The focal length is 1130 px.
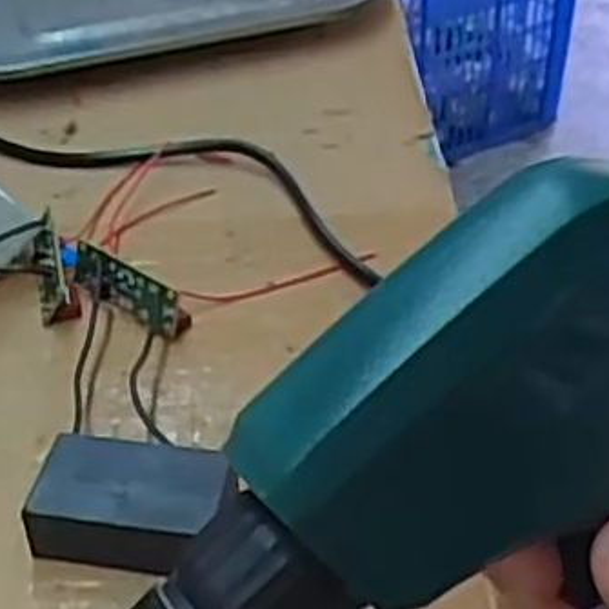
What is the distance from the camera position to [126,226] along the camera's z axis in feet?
1.28

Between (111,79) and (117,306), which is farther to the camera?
(111,79)

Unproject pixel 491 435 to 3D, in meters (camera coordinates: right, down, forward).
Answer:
(0.030, 0.021, 0.185)

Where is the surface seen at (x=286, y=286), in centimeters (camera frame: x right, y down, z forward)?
(-0.6, -0.6, 36.6)

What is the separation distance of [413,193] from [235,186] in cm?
6.4

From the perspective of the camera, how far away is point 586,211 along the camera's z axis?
18.0cm

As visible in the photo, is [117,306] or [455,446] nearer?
[455,446]

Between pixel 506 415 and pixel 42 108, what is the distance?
319 mm

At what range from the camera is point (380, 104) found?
1.488 ft

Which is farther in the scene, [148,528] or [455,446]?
[148,528]

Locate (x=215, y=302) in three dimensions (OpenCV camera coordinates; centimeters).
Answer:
(-2.8, -0.1, 35.8)

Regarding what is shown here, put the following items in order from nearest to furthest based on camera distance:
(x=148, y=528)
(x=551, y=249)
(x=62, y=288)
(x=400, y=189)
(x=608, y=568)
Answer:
(x=551, y=249) → (x=608, y=568) → (x=148, y=528) → (x=62, y=288) → (x=400, y=189)

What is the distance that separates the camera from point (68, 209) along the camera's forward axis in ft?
1.33

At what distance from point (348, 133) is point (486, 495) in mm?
266

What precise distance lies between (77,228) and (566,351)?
250 millimetres

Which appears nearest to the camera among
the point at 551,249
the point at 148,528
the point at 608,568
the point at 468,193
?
the point at 551,249

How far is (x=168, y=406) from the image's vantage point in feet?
1.05

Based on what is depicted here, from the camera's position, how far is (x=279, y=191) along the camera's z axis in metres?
0.40

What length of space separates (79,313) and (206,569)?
18.6 cm

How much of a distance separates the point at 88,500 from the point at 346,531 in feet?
0.36

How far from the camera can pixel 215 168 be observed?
0.42m

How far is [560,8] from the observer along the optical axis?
77.90 inches

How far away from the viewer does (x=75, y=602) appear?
0.27 metres
